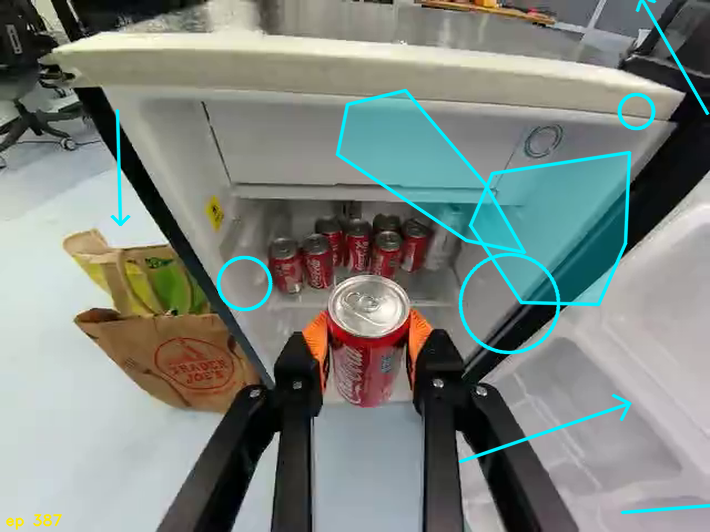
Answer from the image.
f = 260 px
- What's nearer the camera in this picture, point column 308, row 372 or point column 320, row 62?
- Point column 308, row 372, it seems.
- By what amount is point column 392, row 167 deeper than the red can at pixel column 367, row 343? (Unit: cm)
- by 16 cm
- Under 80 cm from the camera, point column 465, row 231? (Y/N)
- Y.
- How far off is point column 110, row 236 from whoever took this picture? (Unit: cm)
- It's about 113 cm away.
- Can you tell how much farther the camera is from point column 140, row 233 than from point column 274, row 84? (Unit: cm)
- 98 cm farther.
